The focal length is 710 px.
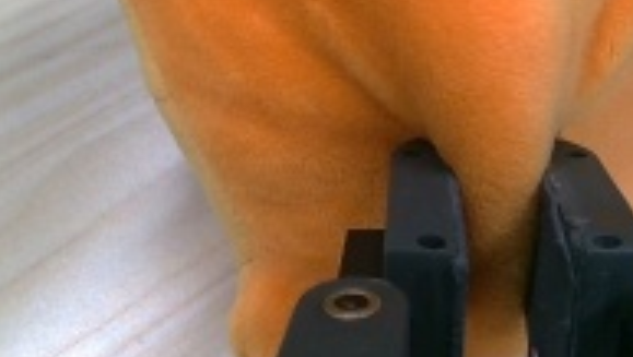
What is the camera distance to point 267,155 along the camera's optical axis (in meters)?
0.096

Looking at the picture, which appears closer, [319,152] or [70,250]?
[319,152]

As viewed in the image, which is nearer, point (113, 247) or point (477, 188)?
point (477, 188)

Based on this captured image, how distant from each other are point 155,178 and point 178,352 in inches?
1.64

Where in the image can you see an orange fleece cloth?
(388, 14)

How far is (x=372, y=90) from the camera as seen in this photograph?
87mm

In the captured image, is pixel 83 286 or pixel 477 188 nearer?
pixel 477 188

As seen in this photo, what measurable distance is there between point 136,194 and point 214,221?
0.019 metres

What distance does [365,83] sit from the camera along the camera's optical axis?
0.087 meters

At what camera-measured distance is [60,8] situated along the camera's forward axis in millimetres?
195

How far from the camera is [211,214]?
0.168 m

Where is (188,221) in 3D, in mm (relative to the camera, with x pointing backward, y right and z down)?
(-167, -28, 9)

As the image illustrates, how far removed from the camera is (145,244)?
0.163 metres

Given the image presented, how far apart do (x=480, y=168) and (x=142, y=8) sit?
0.054 metres

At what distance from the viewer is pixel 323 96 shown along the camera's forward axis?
8.9 cm

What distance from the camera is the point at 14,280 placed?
15.8 cm

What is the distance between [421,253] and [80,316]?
0.342ft

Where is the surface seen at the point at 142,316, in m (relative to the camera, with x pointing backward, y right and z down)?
(-0.155, -0.035, 0.028)
